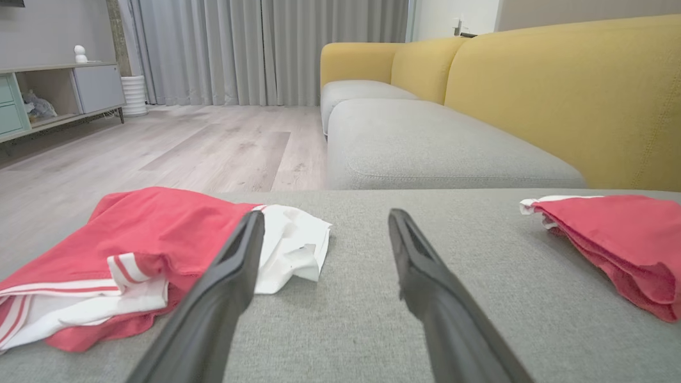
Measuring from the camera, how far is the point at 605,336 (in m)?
0.225

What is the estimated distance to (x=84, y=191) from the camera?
1.305 m

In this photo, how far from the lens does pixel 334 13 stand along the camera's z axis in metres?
3.346

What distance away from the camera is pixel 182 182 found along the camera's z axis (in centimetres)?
142.8

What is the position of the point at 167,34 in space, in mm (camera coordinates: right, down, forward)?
(-1882, -1714, 3269)

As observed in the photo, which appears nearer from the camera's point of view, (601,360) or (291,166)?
(601,360)

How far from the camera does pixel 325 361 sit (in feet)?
0.662

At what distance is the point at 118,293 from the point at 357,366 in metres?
0.190

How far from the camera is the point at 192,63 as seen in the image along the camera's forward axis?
3.396 m

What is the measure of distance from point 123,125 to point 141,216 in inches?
112.17

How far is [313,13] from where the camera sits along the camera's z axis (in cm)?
332.7

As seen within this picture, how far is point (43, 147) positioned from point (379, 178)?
237.9cm

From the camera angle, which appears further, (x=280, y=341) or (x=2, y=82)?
(x=2, y=82)

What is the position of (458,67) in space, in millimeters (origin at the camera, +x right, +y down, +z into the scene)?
(565, -595, 1523)

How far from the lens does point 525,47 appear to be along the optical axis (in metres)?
1.052

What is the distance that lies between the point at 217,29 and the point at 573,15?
322.5 centimetres

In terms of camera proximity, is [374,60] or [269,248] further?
[374,60]
